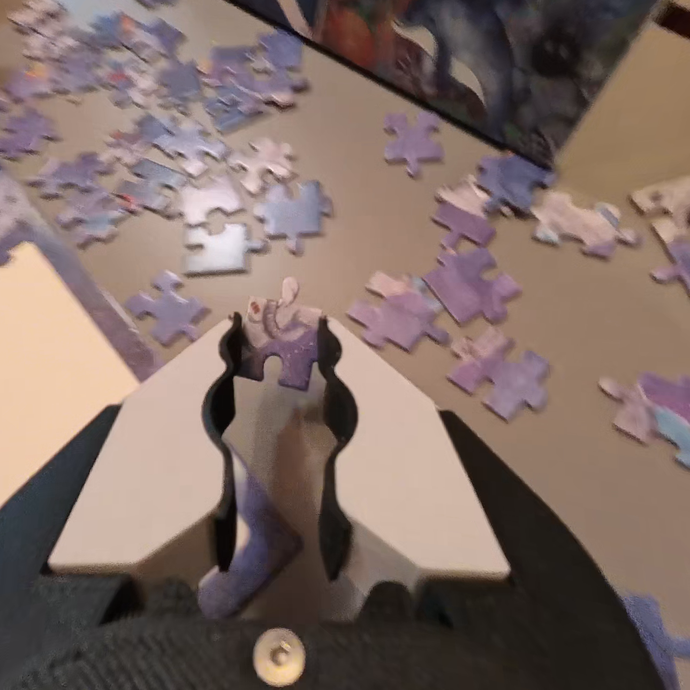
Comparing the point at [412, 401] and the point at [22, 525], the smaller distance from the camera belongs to the point at [22, 525].
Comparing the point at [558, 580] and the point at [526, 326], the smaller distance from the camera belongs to the point at [558, 580].
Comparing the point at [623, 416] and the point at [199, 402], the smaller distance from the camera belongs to the point at [199, 402].
